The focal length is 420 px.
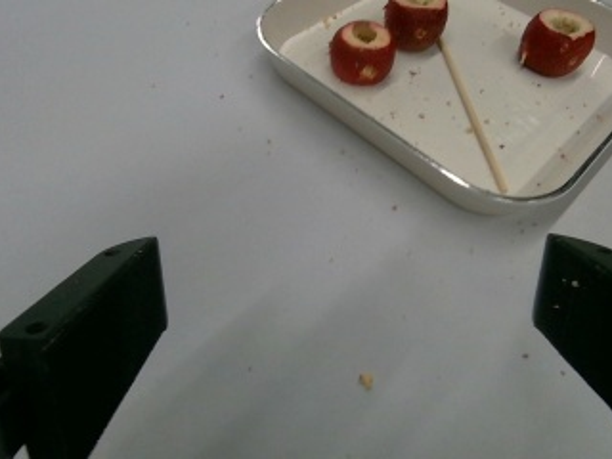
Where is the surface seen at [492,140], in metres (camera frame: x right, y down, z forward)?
(0.079, -0.037, 0.174)

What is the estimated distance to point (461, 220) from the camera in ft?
0.510

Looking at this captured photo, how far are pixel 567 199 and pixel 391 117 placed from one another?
0.077 meters

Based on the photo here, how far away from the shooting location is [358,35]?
18.6 cm

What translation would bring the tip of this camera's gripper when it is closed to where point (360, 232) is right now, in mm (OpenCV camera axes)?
(10, -6, 38)

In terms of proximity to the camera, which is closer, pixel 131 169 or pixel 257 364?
pixel 257 364

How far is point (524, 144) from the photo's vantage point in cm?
17.4

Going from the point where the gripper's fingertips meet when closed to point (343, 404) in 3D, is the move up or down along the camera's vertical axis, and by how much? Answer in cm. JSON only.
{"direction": "down", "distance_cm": 4.3}

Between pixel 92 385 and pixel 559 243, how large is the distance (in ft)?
0.297

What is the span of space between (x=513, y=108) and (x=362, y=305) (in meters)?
0.120

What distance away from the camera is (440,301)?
138 mm

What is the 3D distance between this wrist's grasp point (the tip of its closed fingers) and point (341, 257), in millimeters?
32

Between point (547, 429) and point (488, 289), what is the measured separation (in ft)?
0.144

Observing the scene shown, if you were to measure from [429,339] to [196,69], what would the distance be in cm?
15.7

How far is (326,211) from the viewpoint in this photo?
155mm

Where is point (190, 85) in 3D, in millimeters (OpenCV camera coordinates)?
(-53, -66, 190)

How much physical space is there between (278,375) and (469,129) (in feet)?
0.421

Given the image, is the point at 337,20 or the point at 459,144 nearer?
the point at 459,144

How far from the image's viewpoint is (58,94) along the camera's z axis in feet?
0.603

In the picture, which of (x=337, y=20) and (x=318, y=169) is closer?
(x=318, y=169)

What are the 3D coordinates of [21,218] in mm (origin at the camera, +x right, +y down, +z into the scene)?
(-103, -4, 149)

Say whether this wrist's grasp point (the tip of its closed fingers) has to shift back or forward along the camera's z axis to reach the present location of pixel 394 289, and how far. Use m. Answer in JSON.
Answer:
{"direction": "forward", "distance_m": 0.026}

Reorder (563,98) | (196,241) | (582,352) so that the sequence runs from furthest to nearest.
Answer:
(563,98) → (196,241) → (582,352)

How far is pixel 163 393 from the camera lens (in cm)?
12.0

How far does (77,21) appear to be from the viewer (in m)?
0.213

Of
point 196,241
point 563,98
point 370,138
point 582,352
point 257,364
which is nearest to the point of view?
point 582,352

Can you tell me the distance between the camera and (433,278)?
0.467ft
